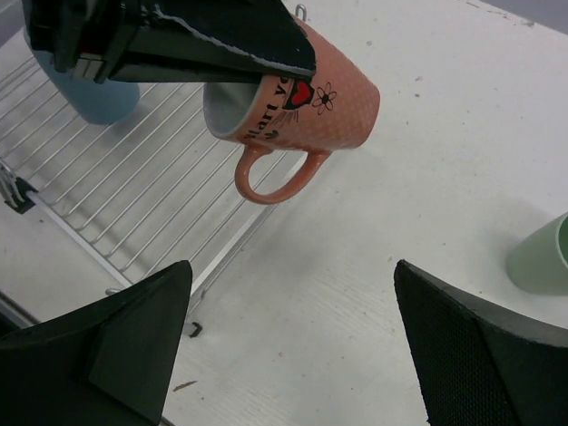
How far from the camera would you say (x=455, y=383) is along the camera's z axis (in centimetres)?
9.3

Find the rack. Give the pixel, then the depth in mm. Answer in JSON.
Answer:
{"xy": [132, 190], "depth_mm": 450}

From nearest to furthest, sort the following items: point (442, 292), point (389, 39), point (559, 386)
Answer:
point (559, 386), point (442, 292), point (389, 39)

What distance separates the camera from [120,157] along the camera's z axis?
46.8cm

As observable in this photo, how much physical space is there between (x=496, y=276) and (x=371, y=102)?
0.979ft

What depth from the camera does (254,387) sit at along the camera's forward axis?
36.6 cm

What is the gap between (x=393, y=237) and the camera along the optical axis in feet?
1.358

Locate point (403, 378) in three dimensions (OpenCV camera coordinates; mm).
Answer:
(124, 172, 361)

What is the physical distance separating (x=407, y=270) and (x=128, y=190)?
0.404 meters

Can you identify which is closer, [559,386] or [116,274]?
[559,386]

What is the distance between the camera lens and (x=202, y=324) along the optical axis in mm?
391

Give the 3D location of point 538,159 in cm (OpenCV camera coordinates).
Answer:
(32.3, -6.9, 44.1)

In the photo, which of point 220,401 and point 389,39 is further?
point 389,39

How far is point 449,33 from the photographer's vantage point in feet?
1.695

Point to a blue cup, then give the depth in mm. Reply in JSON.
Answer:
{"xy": [91, 97], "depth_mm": 390}

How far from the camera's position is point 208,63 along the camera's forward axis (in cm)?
13.4

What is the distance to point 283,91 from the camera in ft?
0.524

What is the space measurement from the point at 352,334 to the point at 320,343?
0.117ft

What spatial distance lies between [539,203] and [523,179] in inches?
1.37
